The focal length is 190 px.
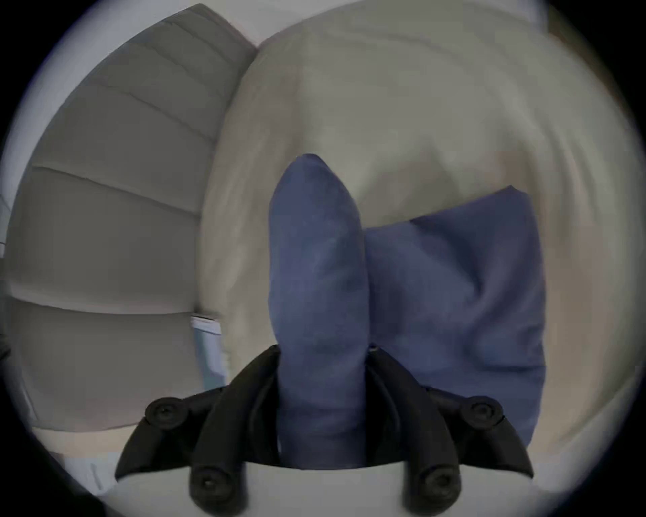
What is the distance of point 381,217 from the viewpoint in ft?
0.463

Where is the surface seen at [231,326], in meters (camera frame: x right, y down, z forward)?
(-0.115, 0.084, 0.213)

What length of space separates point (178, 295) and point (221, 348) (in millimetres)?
101

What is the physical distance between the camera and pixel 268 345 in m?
0.182

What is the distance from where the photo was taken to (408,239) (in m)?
0.123

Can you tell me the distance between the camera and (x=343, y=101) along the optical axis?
0.541 ft

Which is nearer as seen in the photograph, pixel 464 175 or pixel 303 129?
pixel 464 175

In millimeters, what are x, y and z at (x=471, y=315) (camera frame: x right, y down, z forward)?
(97, 37, 97)

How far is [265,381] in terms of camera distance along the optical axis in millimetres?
66

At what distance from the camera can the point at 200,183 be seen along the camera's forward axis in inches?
10.56

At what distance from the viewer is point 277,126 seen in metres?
0.209

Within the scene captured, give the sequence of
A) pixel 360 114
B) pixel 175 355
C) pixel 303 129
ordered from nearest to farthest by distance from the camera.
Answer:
pixel 360 114 → pixel 303 129 → pixel 175 355

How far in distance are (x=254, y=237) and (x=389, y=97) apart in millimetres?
211

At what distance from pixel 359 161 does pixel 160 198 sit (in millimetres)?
274

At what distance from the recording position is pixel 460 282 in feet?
0.339

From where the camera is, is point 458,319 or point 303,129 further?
point 303,129

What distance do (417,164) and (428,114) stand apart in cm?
5.9

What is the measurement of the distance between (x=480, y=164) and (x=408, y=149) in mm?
62

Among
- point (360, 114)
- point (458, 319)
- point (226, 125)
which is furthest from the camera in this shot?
point (226, 125)

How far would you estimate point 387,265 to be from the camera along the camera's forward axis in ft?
0.420

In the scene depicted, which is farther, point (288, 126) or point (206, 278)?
point (206, 278)

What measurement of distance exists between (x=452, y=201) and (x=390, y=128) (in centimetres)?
8.7

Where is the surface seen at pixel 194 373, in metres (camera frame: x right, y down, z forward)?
(-0.216, 0.192, 0.238)
